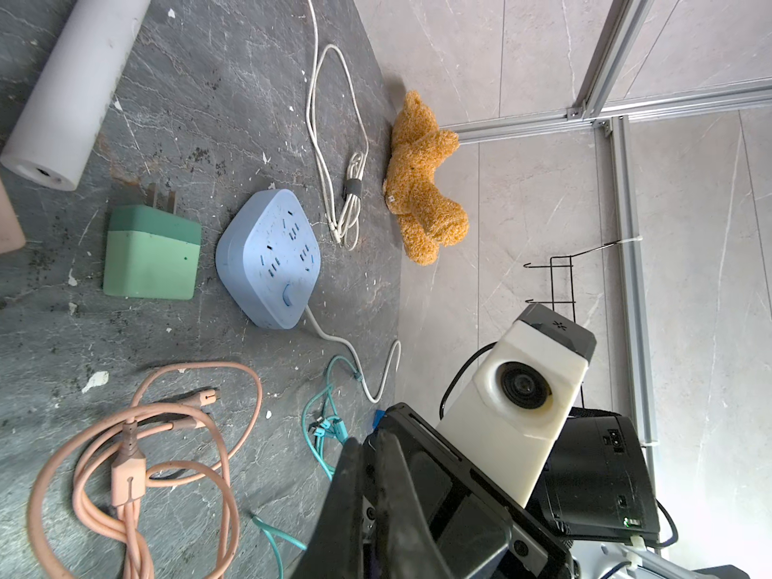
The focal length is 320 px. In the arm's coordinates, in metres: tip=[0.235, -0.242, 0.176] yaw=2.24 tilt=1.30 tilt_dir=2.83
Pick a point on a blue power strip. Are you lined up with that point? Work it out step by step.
Blue power strip: pixel (268, 255)
Spot straight below the gripper: (31, 409)
Gap right in the picture ≈ 0.120 m
Gap up in the picture ≈ 0.082 m
Picture right, in the arm's axes = (cos(yaw), sin(yaw)) = (cos(2.24), sin(2.24)) = (-0.620, 0.784)
Picture up, in the arm's axes = (-sin(yaw), cos(yaw)) = (-0.784, -0.620)
Move = gap right × picture right + gap up × picture up = 0.120 × (-0.620, 0.784) + 0.082 × (-0.784, -0.620) = (-0.139, 0.043) m
New position = tip + move = (0.235, -0.242) + (-0.139, 0.043) = (0.096, -0.199) m
Distance to move = √((-0.139)² + 0.043²) = 0.145 m
Lined up (within 0.02 m)? 0.145 ≥ 0.02, so no
